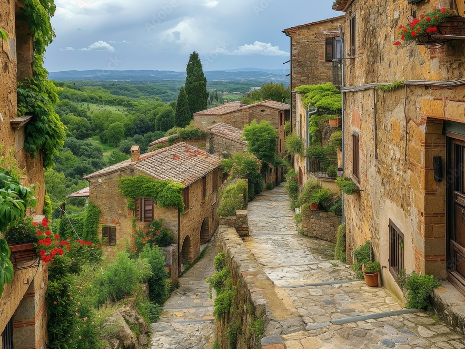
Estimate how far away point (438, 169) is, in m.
5.47
